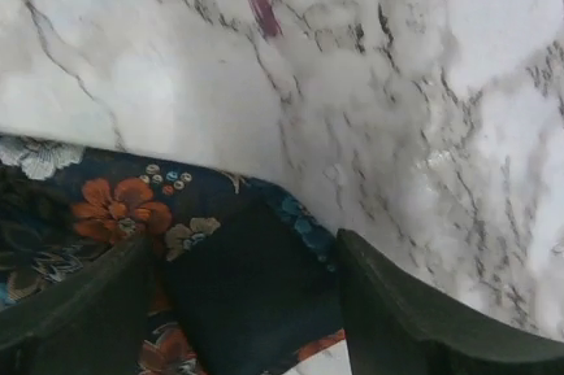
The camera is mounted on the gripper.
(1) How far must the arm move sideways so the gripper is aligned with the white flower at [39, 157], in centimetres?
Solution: left 5.9
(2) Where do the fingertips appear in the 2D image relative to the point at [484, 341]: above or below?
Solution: above
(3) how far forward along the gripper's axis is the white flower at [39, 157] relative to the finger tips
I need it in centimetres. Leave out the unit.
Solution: 1.8
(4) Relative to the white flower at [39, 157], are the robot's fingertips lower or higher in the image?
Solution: lower
